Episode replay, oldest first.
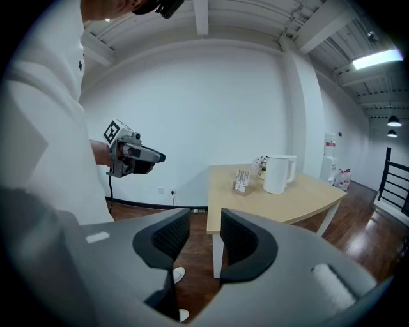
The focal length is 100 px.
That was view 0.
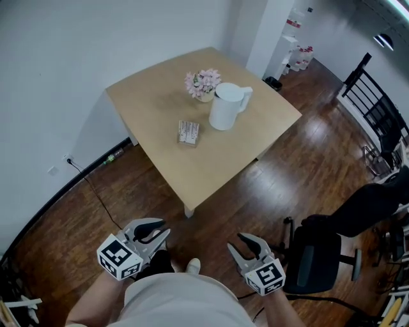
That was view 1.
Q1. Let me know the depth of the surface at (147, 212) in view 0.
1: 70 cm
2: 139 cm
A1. 2: 139 cm

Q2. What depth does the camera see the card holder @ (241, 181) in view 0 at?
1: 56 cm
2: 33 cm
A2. 1: 56 cm

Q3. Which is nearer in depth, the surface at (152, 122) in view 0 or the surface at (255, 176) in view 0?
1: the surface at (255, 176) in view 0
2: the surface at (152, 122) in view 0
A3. 1: the surface at (255, 176) in view 0

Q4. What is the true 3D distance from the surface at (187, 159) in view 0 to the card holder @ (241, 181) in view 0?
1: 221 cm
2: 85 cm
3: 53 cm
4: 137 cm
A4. 2: 85 cm

